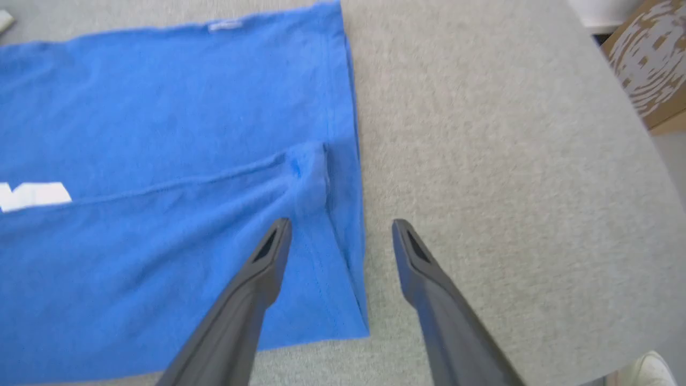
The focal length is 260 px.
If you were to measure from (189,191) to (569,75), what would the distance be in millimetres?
287

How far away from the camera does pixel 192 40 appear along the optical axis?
195 mm

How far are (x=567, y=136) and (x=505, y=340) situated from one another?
0.466ft

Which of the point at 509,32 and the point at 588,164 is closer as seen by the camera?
the point at 588,164

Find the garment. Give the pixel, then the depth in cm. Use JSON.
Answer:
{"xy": [161, 134], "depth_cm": 17.0}

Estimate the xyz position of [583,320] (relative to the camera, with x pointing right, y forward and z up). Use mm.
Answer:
(143, 149, -76)

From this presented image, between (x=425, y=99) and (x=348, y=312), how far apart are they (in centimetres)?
14.5

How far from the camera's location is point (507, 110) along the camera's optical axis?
7.16 inches

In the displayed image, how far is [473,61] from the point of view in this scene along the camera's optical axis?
7.61 inches

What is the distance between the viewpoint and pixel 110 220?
0.15 m

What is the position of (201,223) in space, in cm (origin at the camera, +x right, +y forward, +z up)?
(-8.1, 15.1, -1.9)

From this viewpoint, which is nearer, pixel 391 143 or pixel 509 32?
pixel 391 143

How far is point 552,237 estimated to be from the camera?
0.16 metres

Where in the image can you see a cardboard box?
(648,64)

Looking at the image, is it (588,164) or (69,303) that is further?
(588,164)

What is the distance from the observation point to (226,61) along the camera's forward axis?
0.19m

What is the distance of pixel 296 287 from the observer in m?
0.15

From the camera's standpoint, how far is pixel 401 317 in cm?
15.0

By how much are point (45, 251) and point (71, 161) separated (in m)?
0.06
